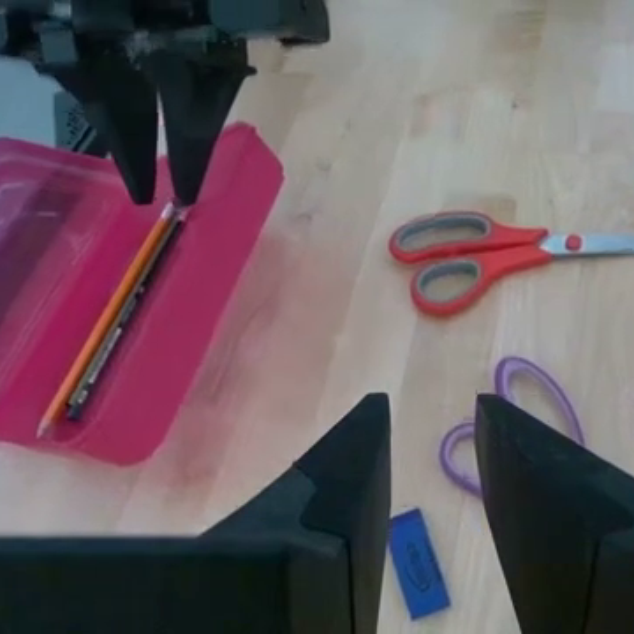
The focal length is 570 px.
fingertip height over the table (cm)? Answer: 20
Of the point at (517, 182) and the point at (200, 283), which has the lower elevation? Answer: point at (517, 182)
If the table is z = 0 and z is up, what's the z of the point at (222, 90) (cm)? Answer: 13
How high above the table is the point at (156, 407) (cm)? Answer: 6
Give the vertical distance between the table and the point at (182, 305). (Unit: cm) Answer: 7
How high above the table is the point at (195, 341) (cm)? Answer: 6
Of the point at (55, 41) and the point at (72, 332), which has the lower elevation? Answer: point at (72, 332)
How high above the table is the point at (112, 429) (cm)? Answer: 8
